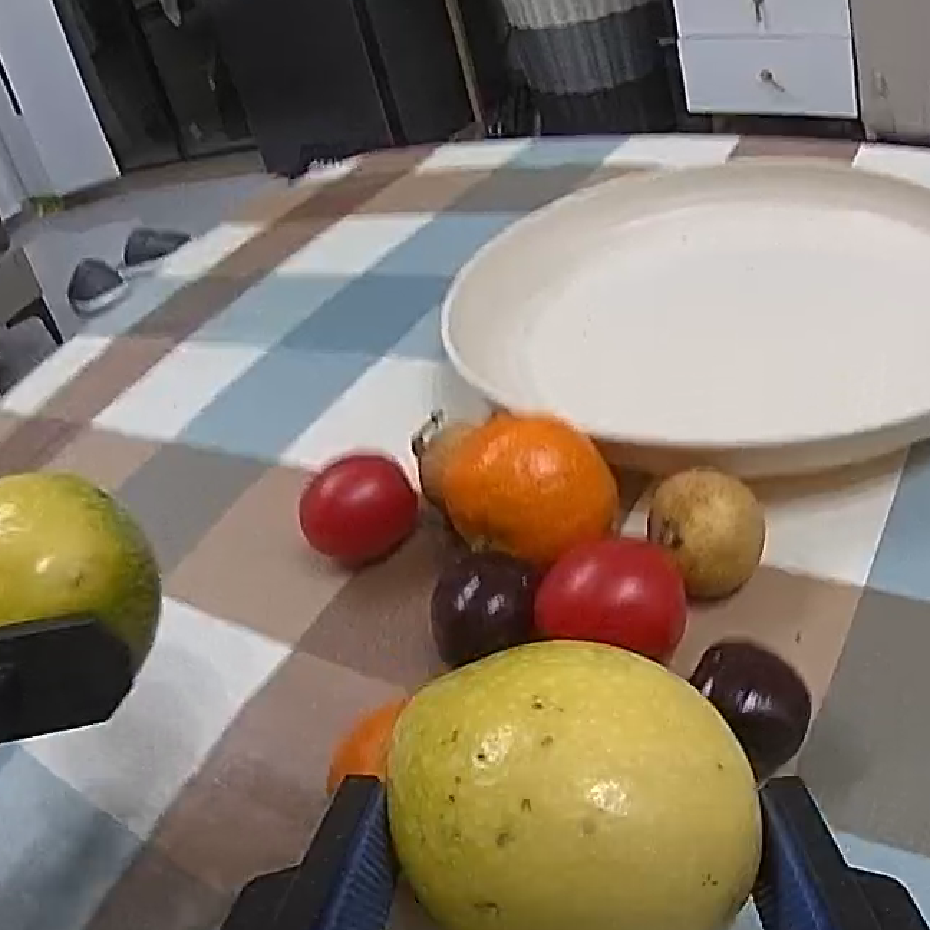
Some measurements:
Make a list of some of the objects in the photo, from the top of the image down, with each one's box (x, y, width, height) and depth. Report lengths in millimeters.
white drawer cabinet: [679, 36, 179, 82]; 1398 mm
red cherry tomato: [299, 454, 120, 113]; 227 mm
red cherry tomato: [534, 537, 153, 126]; 178 mm

